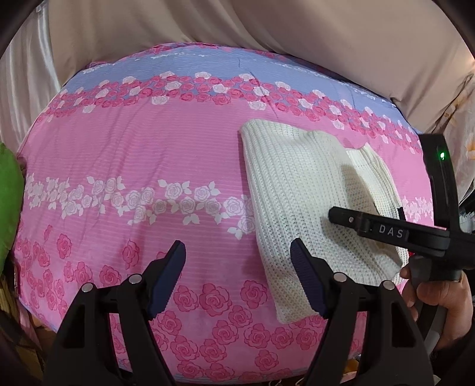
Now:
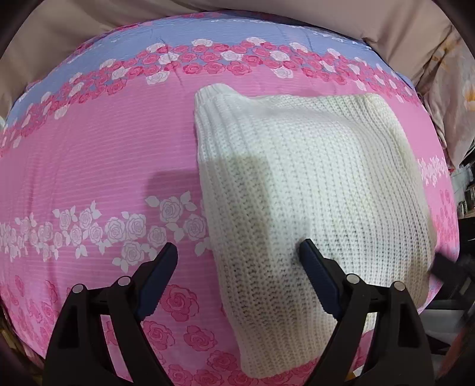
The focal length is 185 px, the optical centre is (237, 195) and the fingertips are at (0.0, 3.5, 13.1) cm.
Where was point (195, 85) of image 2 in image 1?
[286, 120]
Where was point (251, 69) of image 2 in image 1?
[319, 118]
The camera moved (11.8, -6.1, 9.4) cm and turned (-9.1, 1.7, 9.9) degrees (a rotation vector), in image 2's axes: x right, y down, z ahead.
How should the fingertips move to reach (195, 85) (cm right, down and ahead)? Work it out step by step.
Match in image 1: (286, 120)
Lens distortion: too large to triangulate
Depth ≈ 22.4 cm
Right of the camera ≈ -6.0 cm
Down from the camera ≈ -15.7 cm
From the fingertips = (right, down, depth) - fingertips = (-6.0, -15.7, 22.4) - (0.0, 3.5, 13.1) = (-6.0, -19.2, 9.3) cm
Would the fingertips close on that exact spot? no
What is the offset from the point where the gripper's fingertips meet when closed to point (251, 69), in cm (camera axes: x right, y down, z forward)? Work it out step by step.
Match in image 1: (319, 118)
Lens distortion: too large to triangulate
Depth ≈ 24.7 cm
Right of the camera ≈ 2.2 cm
Down from the camera ≈ -20.3 cm
From the fingertips = (right, down, depth) - fingertips = (2.2, -20.3, 24.7) - (0.0, 3.5, 13.1) = (2.2, -23.8, 11.6) cm
Would the fingertips close on that exact spot? no
